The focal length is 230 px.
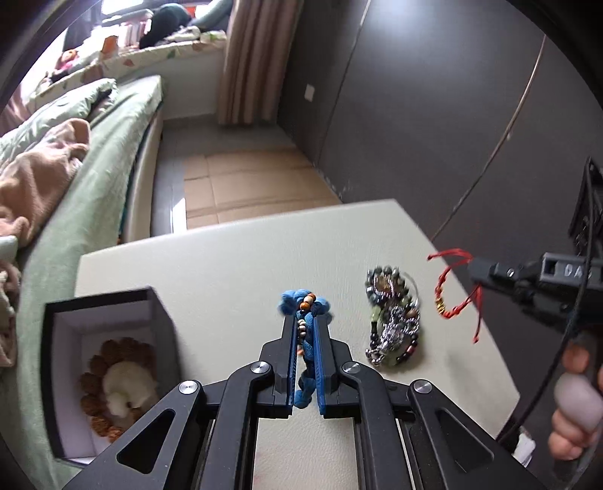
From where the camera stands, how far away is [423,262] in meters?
0.270

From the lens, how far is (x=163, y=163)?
99.2 cm

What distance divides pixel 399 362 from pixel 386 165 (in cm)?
75.0

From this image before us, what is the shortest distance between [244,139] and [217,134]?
7.70 inches

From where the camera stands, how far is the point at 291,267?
22.7 cm

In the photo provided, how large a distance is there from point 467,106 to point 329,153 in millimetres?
723

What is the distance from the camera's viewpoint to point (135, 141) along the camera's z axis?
18.64 inches

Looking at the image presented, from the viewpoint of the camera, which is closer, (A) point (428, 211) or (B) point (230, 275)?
(B) point (230, 275)

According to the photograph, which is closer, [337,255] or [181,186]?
[337,255]

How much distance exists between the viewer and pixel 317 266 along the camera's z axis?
0.235 metres

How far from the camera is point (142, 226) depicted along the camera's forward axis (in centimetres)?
52.0

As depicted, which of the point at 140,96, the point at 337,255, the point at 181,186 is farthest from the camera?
the point at 181,186

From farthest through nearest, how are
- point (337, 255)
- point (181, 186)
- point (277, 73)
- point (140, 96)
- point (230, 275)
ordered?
point (277, 73) > point (181, 186) > point (140, 96) > point (337, 255) > point (230, 275)

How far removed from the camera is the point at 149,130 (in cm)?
69.7

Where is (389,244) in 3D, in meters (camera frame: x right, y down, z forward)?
(0.108, -0.023, 0.277)

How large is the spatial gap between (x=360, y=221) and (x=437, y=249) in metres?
0.492

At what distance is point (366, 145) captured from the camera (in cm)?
80.5

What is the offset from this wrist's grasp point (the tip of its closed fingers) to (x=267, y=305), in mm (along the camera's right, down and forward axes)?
(-30, 3, 67)

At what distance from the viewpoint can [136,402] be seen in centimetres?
11.3

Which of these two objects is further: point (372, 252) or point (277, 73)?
point (277, 73)

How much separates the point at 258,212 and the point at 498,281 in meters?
0.864

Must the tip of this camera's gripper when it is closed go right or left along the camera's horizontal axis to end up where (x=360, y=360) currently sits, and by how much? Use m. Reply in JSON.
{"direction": "right", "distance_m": 0.050}

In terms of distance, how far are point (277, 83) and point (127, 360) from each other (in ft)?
5.347

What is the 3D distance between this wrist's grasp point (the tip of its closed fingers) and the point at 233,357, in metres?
0.075

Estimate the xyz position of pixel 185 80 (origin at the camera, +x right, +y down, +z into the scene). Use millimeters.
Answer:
(-742, -1151, 988)

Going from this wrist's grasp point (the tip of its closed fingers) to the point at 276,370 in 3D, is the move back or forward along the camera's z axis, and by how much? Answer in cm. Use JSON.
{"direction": "back", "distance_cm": 5.2}

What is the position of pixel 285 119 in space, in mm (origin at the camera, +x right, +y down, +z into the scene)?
(-124, -983, 1378)
